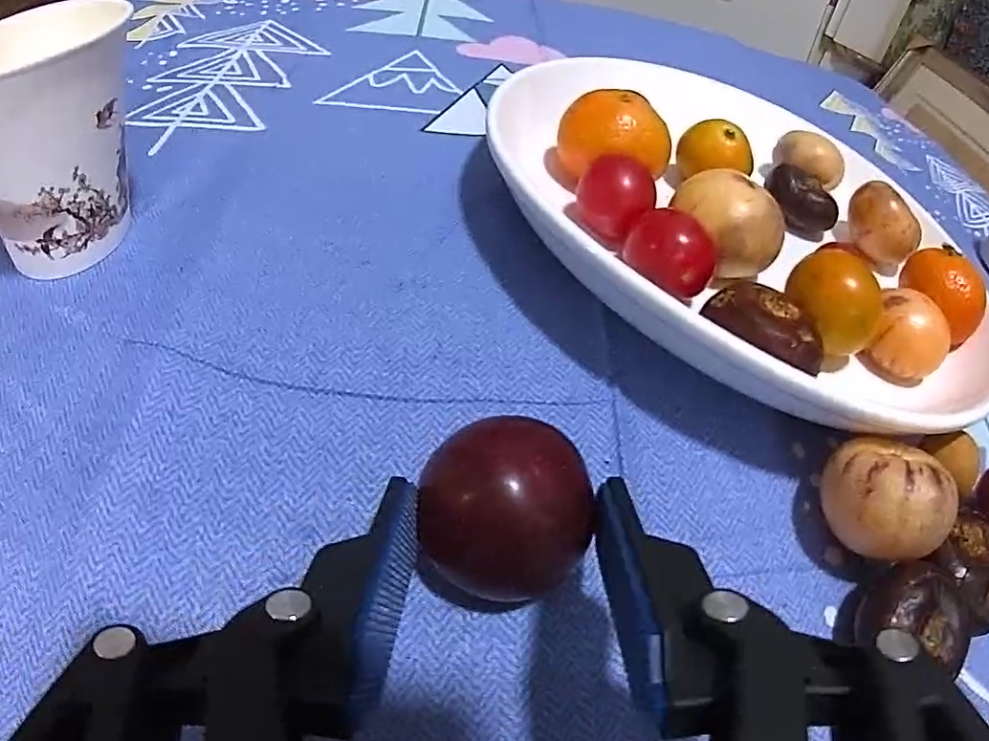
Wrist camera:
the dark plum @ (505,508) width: 3 centimeters
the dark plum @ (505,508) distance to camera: 10 centimeters
